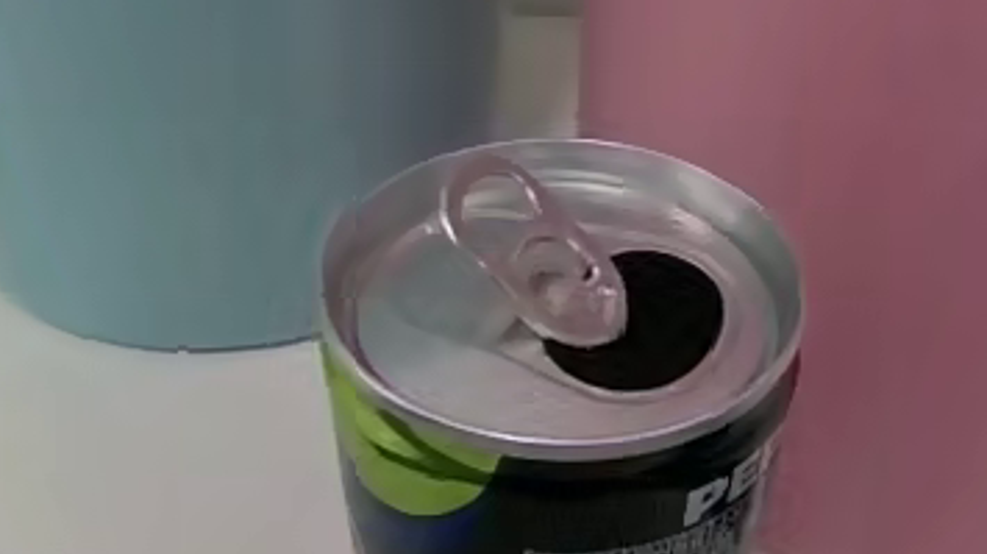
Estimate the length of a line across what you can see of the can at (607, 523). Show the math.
Physical span: about 4.4 cm
Endpoints: (351, 523), (752, 523)
Span in pixels = 752 - 351 = 401 px
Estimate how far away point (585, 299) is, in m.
0.116
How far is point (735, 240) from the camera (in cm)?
12.1
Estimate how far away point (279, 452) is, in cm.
23.9
